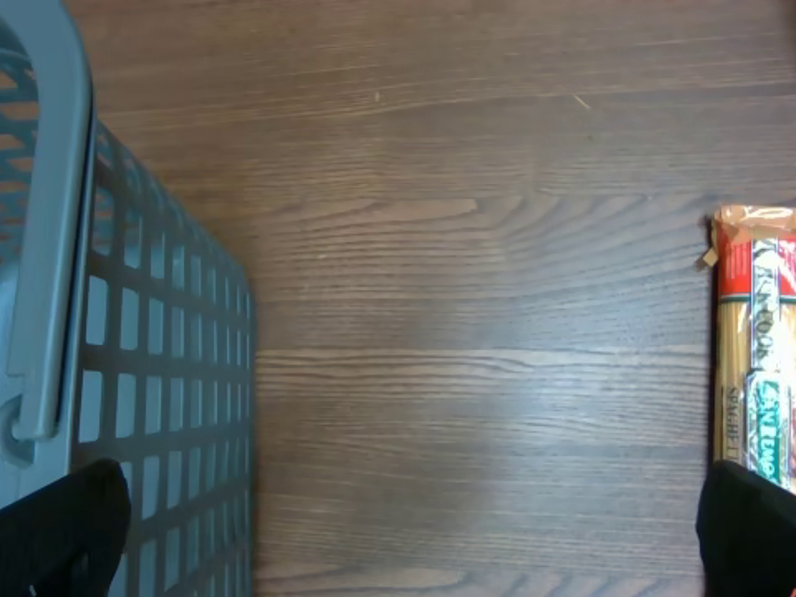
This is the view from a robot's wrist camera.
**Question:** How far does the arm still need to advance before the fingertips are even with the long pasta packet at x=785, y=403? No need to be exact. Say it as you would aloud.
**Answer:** nine inches

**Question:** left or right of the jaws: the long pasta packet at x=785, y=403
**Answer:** right

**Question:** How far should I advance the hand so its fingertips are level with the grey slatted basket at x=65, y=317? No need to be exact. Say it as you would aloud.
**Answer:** three inches

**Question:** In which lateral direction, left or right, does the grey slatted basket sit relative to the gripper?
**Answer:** left

